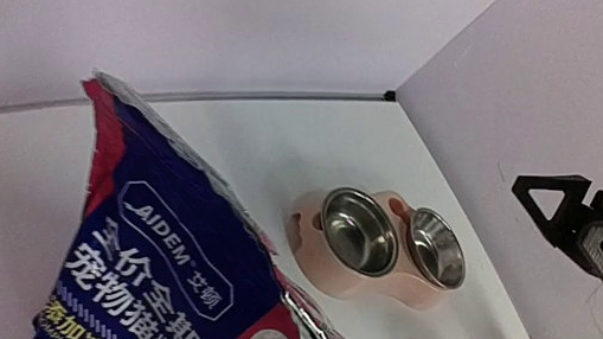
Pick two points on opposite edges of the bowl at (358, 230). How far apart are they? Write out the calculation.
Physical size ≈ 13.2 cm
Edges: (332, 192), (386, 273)
Size in pixels = √((386 − 332)² + (273 − 192)²) = 97 px
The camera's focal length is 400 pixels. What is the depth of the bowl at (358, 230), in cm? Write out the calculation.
Distance from the camera = focal length × physical size / size in pixels = 400 × 13.2 / 97 = 54.4 cm
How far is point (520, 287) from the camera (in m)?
0.825
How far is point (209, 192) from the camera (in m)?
0.156
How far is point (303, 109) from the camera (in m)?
0.695
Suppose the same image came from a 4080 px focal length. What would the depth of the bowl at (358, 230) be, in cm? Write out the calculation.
Distance from the camera = focal length × physical size / size in pixels = 4080 × 13.2 / 97 = 555.2 cm
